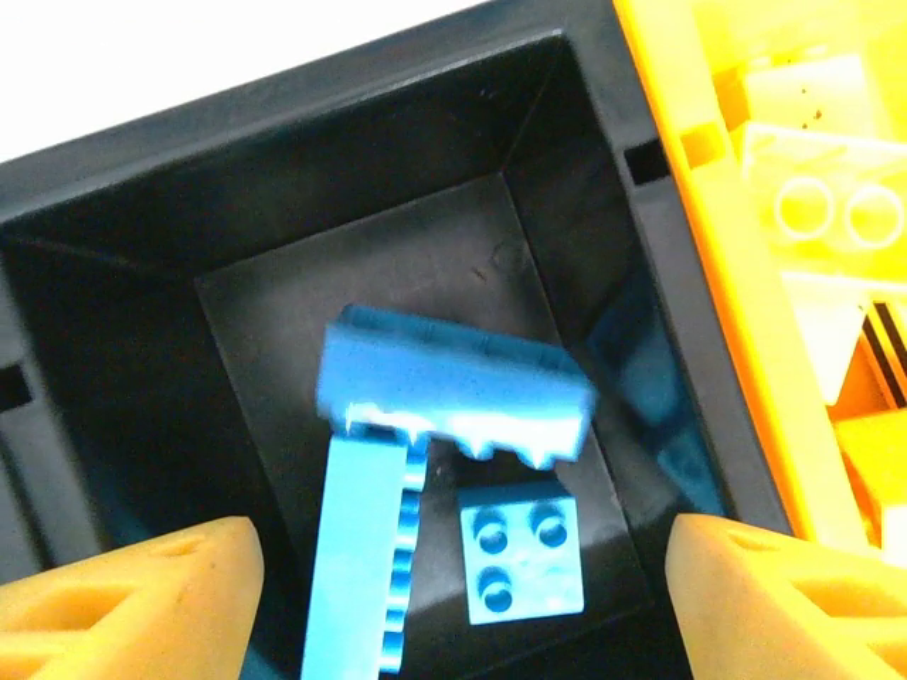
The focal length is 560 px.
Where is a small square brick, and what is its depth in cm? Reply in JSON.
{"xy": [519, 560], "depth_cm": 14.9}
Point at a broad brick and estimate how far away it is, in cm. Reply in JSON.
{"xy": [454, 394], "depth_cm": 12.1}
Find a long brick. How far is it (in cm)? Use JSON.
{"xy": [362, 567], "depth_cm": 13.6}
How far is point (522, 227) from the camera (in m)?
0.168
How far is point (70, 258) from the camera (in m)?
0.107
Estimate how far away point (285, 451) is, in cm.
16.6
